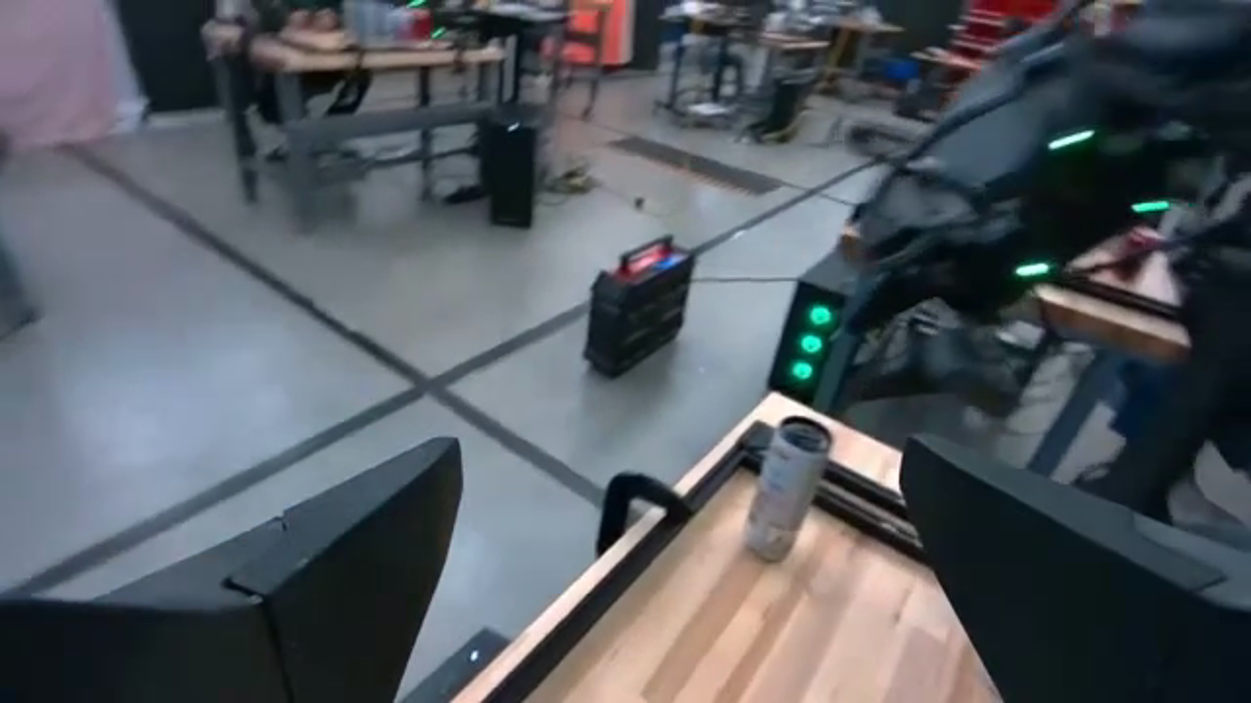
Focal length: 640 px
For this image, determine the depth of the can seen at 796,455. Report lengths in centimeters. 60.6 cm
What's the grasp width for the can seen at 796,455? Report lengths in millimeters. 55 mm
